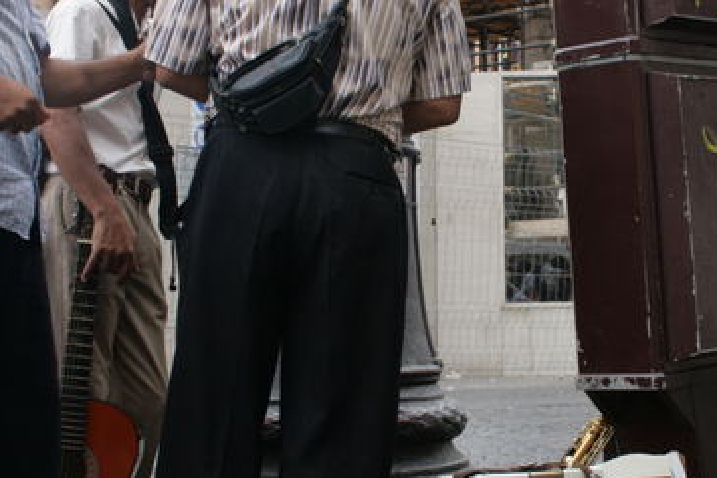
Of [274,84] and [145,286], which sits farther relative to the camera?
[145,286]

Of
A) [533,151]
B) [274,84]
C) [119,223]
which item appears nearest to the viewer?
[274,84]

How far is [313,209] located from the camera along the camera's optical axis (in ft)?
10.8

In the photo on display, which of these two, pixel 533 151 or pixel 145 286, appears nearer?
pixel 145 286

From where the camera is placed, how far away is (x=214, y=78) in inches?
137

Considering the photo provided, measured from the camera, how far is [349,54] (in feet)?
10.9

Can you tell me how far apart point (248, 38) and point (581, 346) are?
3.53ft

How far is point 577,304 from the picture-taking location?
3.56m

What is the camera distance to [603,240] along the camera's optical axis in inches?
138

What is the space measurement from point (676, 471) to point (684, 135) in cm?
82

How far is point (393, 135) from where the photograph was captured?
11.3 ft

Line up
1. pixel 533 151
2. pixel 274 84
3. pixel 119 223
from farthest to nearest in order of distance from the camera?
pixel 533 151, pixel 119 223, pixel 274 84

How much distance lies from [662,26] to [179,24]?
1.16 metres

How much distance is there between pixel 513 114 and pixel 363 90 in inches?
456

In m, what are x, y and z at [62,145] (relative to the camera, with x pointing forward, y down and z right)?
(3.99, -0.25, -0.79)

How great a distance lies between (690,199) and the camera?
3.51 meters

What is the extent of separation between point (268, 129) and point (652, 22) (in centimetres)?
97

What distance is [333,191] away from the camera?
3.29 m

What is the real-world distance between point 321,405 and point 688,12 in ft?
4.24

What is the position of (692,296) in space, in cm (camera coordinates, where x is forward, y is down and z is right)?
(348, 14, 81)

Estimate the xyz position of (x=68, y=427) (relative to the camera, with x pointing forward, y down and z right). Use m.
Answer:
(4.00, 0.51, -0.78)

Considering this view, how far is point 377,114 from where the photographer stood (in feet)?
11.1
